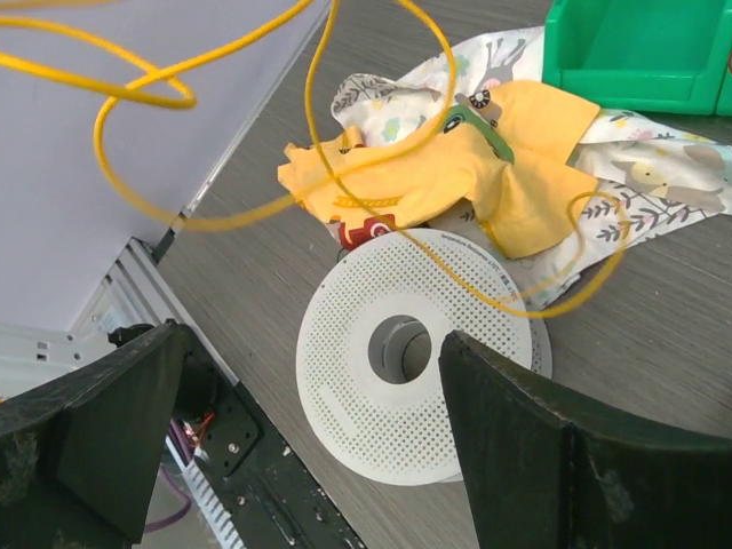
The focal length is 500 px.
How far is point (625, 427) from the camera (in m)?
0.07
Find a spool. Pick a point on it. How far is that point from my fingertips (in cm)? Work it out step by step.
Where the fingertips would meet: pixel (308, 340), depth ≈ 14.9 cm
Spool: pixel (387, 308), depth ≈ 40.3 cm
Ahead = object depth - fingertip depth = 40.3 - 14.9 = 25.4 cm
Right of the fingertips ≈ 5.9 cm
Down from the fingertips ≈ 0.5 cm
Distance = √(ahead² + right² + down²) = √(25.4² + 5.9² + 0.5²) = 26.1 cm
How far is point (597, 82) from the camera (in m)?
0.38
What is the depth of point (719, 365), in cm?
32.5
